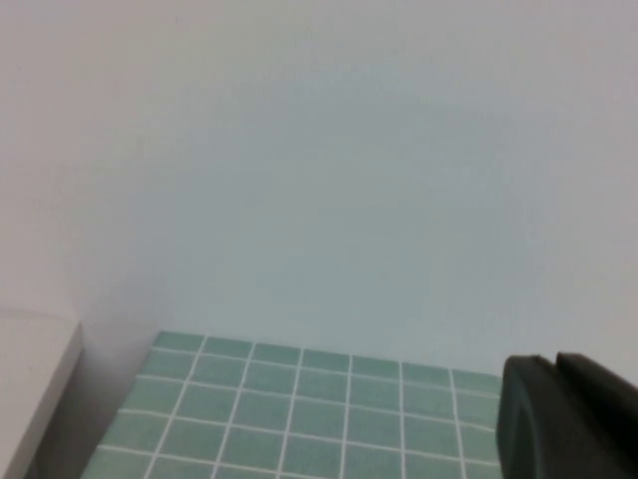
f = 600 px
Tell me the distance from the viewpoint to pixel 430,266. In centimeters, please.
54.0
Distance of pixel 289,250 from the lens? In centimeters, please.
54.5
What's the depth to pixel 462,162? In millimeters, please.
485
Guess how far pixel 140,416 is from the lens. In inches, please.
20.1
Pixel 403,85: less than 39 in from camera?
yes
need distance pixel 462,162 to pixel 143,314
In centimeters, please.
33.8
